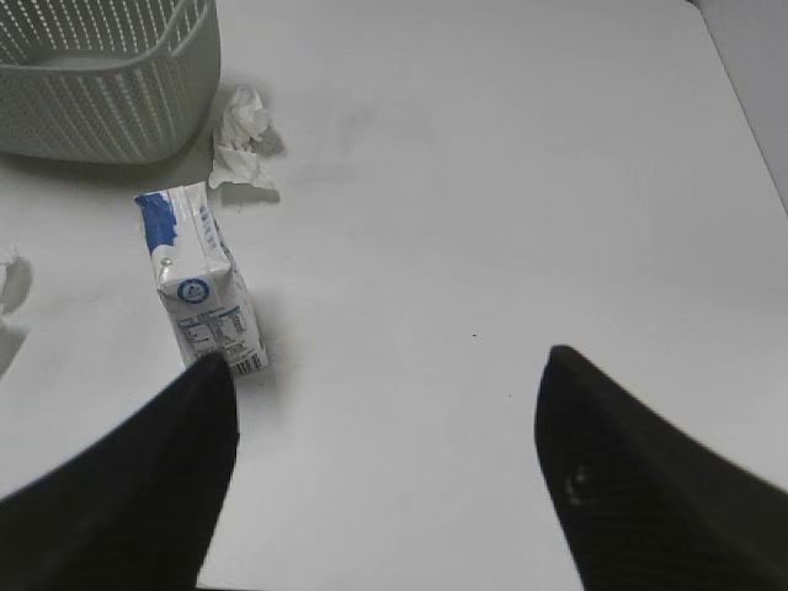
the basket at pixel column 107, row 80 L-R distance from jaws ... Left: 0.162 m
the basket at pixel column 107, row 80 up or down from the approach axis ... Up
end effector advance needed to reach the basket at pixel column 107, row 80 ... 0.281 m
